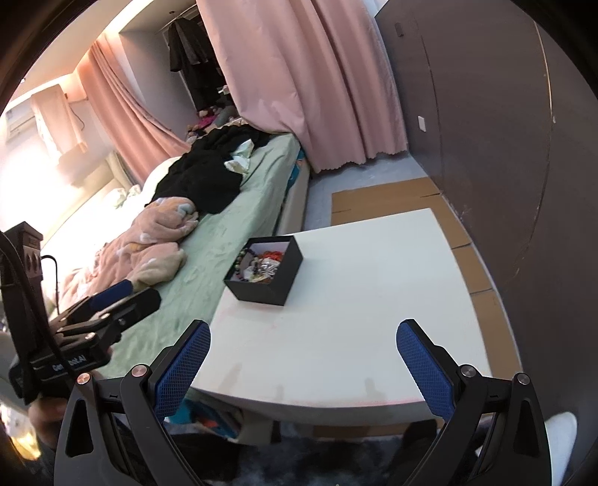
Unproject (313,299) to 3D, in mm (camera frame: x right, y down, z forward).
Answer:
(19, 69, 375)

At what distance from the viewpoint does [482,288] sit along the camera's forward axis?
667 mm

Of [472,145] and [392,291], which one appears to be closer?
[392,291]

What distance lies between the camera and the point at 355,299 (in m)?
0.346

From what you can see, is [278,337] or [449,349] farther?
[278,337]

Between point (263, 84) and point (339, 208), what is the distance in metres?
0.997

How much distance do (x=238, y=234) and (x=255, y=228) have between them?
6.6cm

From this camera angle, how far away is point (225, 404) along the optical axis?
37.8cm

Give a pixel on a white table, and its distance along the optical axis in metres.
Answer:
(359,307), 0.334 metres

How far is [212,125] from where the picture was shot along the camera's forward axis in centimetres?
191.6

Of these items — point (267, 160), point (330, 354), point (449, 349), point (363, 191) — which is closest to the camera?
point (449, 349)

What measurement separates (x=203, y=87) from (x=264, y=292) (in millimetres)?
2291

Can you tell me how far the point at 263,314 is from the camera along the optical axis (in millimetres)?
385

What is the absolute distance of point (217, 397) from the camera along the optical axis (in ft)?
1.097

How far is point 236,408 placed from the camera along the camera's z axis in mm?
404

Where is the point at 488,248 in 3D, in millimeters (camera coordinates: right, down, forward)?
(727, -34, 681)

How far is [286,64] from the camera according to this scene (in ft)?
3.659

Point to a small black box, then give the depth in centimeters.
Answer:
(266, 270), 41.7 centimeters

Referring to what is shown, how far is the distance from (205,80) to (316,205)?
68.07 inches
